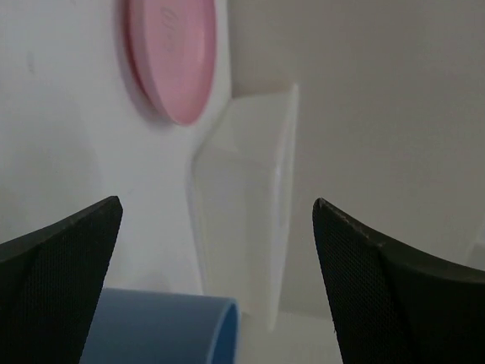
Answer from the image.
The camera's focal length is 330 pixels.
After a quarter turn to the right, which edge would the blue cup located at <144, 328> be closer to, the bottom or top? top
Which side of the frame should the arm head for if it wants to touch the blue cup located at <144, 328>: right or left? left
